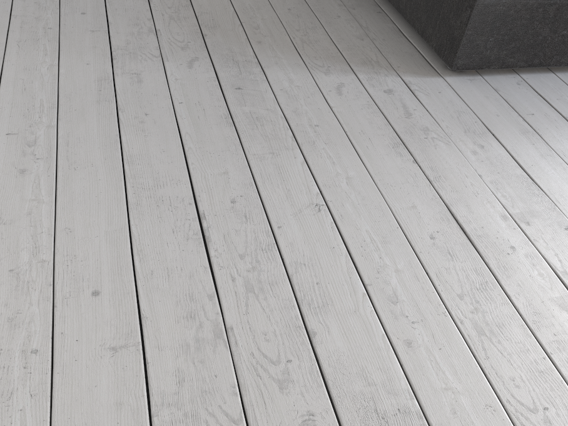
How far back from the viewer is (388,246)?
143 centimetres

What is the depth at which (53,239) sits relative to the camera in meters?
1.32

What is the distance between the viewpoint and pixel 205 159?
160 centimetres

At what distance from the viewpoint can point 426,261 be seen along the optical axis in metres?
1.41

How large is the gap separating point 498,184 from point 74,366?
4.19 ft

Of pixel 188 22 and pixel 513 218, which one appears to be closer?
pixel 513 218

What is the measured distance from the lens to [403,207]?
5.09ft

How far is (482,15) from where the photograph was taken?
1955 millimetres

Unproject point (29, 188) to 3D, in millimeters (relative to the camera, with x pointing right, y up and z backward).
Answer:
(-657, 63, -1432)

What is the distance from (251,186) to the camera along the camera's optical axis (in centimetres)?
154

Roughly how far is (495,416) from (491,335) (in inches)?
7.9

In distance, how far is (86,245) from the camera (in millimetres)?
1319

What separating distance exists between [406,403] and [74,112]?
125 cm

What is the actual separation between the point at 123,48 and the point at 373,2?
47.7 inches

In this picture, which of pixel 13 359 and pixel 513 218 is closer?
pixel 13 359

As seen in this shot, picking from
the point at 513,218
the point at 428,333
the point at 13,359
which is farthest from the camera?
the point at 513,218

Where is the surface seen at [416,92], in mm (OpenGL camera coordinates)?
(486, 439, -2017)

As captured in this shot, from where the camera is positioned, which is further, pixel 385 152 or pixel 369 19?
pixel 369 19

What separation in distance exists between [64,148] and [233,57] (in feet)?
2.48

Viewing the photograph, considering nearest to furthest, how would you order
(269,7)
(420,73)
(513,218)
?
(513,218), (420,73), (269,7)

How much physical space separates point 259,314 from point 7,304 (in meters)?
0.54

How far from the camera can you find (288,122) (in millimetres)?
1786

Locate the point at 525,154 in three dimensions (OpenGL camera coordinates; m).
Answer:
(0.79, 0.19, -1.82)
